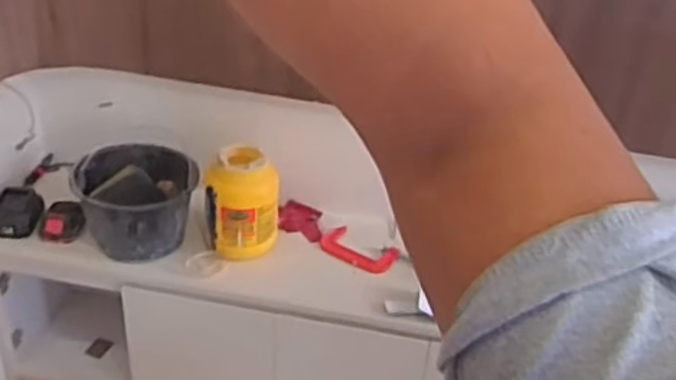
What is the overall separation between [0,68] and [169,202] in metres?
0.452

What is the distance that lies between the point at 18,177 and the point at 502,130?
1.706 meters

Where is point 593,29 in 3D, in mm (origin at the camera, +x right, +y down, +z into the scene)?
(479, -300, 1506)

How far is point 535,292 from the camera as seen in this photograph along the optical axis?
26.1 cm

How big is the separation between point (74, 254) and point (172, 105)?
14.96 inches

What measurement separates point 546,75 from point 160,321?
154.2cm

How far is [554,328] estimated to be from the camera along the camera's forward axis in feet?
0.842

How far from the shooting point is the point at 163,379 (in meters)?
1.771

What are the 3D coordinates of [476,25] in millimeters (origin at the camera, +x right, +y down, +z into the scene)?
(49, -58, 285)

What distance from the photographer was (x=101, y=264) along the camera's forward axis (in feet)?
5.569

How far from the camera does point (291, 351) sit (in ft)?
5.504

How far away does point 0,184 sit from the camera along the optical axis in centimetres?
170.9

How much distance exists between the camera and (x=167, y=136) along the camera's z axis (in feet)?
5.710

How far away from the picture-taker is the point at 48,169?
1928 millimetres

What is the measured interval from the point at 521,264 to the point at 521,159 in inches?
1.57

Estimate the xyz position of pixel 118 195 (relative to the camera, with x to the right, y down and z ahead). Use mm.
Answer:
(-445, 12, 1649)

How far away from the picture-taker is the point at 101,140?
72.46 inches

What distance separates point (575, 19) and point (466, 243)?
52.50 inches
